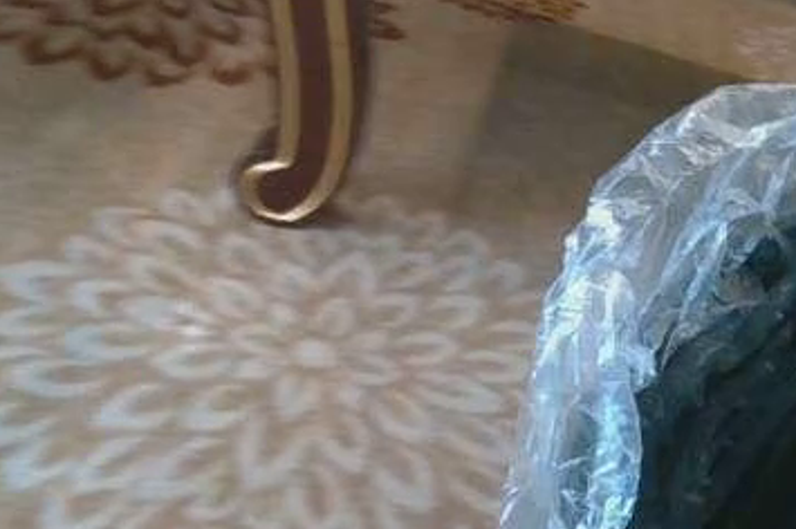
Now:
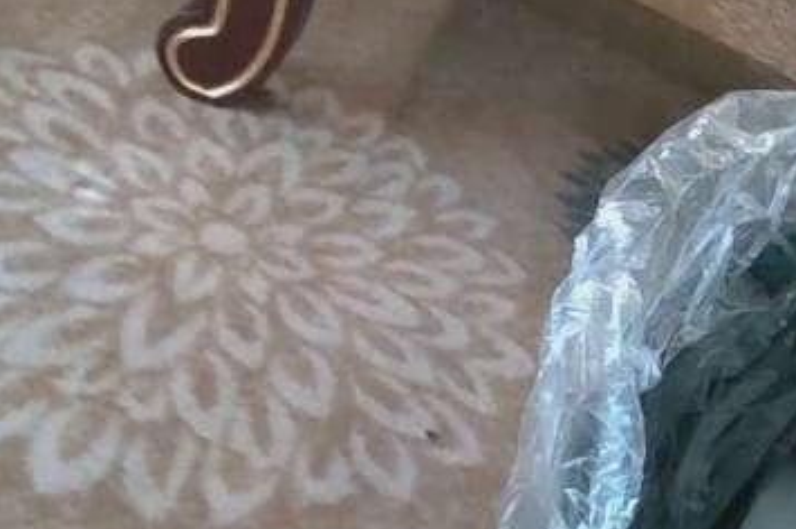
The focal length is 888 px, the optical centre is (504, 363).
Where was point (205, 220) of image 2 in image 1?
[296, 339]
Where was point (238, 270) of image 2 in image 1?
[332, 382]
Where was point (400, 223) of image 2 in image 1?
[472, 313]
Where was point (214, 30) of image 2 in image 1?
[287, 161]
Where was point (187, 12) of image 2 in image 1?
[257, 147]
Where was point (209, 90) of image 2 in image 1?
[283, 215]
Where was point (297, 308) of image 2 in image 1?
[389, 410]
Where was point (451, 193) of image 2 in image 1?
[516, 277]
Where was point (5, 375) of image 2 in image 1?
[142, 511]
